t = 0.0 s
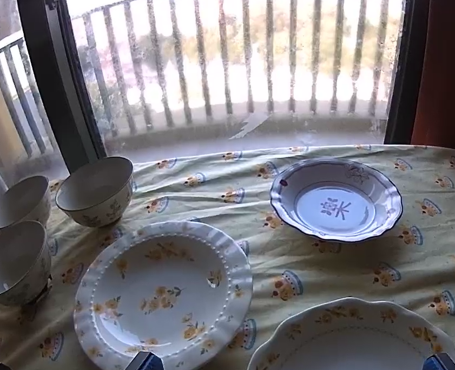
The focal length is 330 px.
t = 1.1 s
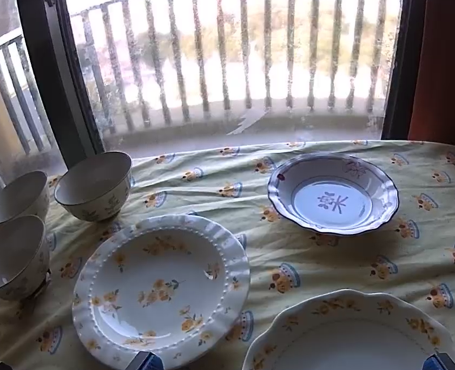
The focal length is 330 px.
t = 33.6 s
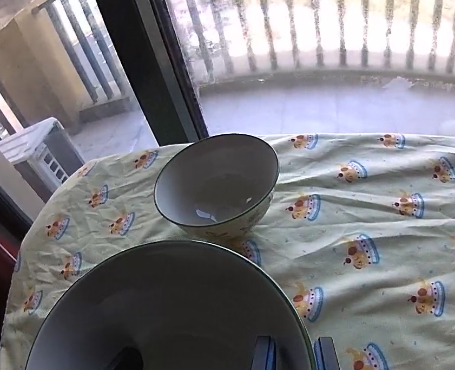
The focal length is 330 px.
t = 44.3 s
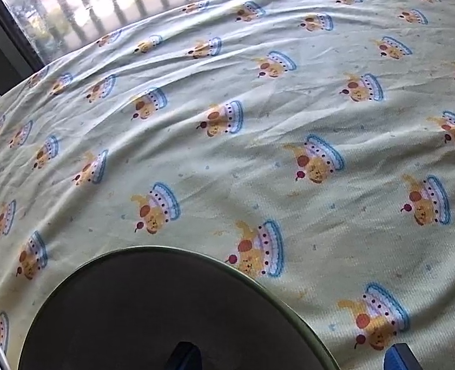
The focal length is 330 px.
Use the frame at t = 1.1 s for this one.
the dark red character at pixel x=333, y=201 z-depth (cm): 45
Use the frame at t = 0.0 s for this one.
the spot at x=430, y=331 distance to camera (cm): 25
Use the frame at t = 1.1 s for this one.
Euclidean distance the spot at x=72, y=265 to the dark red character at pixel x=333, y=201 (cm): 38
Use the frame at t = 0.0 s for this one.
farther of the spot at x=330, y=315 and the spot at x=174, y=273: spot at x=174, y=273
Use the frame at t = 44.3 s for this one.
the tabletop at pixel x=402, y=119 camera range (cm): 23
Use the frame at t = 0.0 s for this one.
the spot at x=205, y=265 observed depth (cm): 38
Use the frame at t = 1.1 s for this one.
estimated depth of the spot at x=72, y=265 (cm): 43
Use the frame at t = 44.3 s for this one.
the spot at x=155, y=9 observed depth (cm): 54
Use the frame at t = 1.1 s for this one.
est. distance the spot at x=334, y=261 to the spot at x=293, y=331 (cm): 12
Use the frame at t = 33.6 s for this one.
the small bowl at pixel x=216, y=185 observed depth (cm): 37
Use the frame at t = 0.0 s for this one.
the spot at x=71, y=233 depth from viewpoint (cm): 49
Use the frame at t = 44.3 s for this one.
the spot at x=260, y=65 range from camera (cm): 29
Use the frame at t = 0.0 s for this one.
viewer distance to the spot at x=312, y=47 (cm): 67
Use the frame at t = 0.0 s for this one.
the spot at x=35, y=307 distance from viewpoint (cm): 38
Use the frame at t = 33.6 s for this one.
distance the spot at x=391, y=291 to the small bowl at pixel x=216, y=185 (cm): 21
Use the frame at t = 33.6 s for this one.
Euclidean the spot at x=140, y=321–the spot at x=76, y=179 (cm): 43
